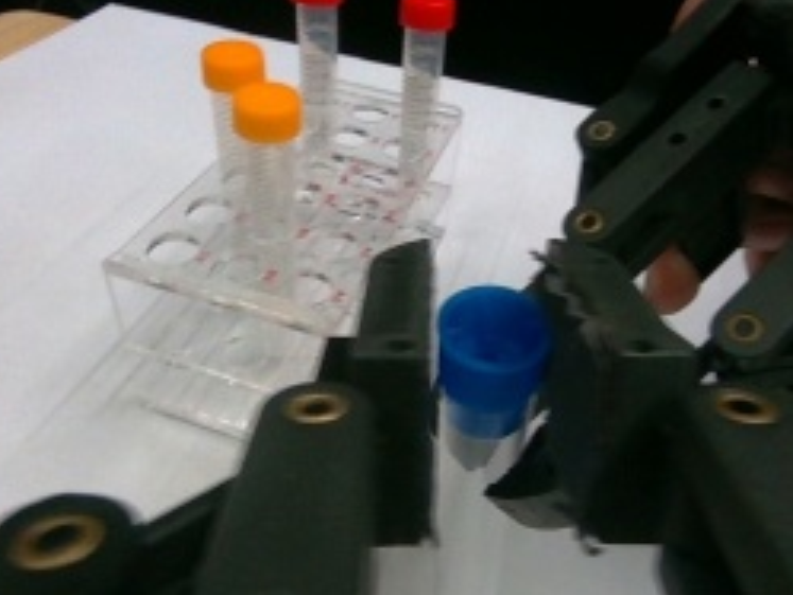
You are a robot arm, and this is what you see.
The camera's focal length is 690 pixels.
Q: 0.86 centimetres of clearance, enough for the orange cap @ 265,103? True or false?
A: False.
